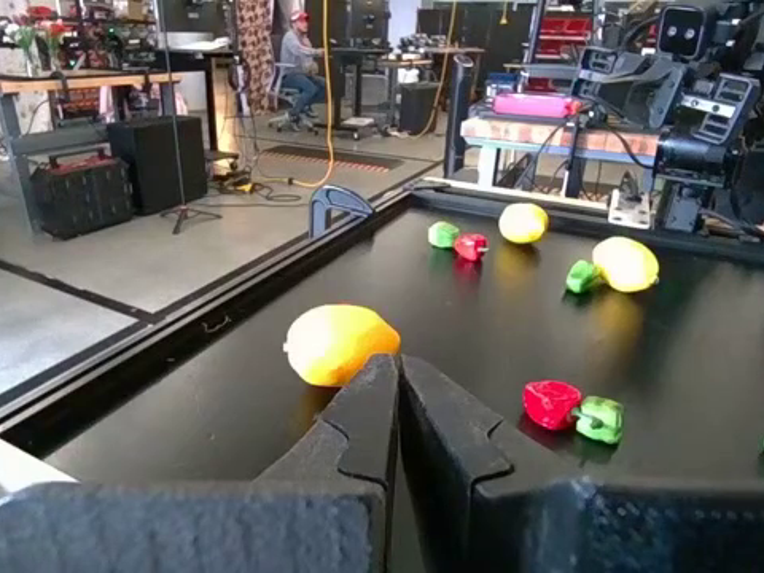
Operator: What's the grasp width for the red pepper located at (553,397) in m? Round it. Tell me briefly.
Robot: Maybe 0.03 meters.
